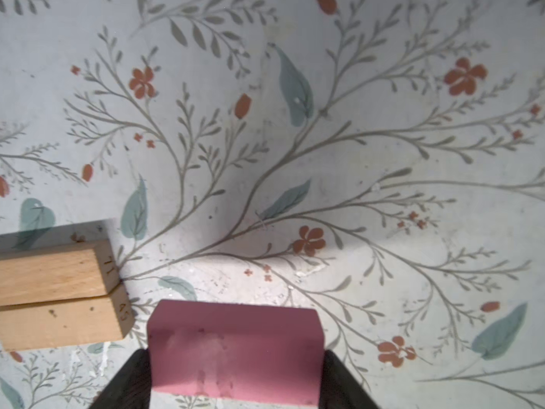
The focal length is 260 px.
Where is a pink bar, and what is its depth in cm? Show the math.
Location: (234, 351)
Edge pixels: (148, 346), (322, 358)
Size in pixels = sqrt((322 - 148)^2 + (358 - 346)^2) = 174 px
True size ≈ 5.9 cm
Depth = focal length * true size / size in pixels = 260 * 5.9 / 174 = 8.8 cm
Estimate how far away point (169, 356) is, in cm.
9.1
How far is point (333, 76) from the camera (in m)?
0.112
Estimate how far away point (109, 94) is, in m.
0.123
